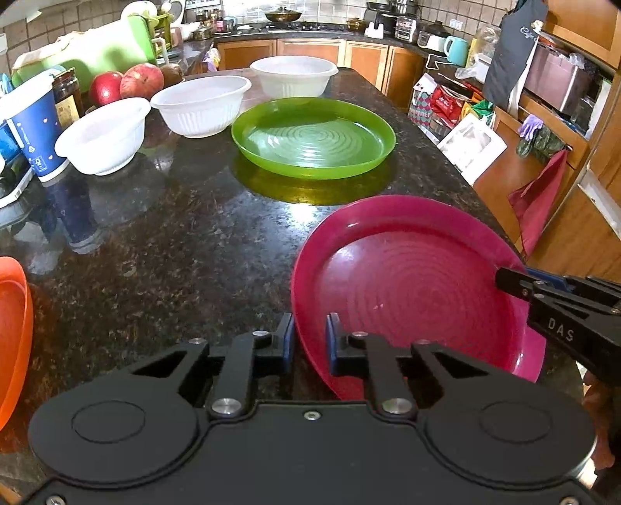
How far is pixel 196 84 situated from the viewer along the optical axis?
12.97 inches

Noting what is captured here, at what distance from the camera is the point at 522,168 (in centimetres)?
114.0

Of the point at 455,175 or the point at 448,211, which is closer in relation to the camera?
the point at 448,211

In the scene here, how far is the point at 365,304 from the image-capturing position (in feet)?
0.59

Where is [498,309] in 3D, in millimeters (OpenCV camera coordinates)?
(134, 41, 177)

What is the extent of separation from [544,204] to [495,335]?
1.31m

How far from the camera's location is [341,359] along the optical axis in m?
0.10

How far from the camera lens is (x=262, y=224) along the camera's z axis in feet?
0.76

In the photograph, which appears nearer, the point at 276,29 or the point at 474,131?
the point at 474,131

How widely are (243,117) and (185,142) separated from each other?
8.0 centimetres

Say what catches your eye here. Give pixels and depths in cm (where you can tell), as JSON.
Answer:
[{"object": "blue paper cup", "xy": [33, 124]}, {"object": "magenta plate", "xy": [408, 288], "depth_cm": 18.8}, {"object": "green plate", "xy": [313, 137], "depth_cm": 32.6}, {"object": "jar", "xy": [69, 95]}, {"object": "dark granite counter", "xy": [186, 241], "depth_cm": 21.6}]

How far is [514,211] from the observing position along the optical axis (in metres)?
1.26

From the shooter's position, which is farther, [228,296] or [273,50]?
[273,50]

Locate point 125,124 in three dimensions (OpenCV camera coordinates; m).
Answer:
(-0.195, -0.133, 0.232)

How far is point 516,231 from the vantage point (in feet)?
4.21

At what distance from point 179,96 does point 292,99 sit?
157 mm

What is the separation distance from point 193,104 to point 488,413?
1.098 ft

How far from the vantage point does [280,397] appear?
146 mm
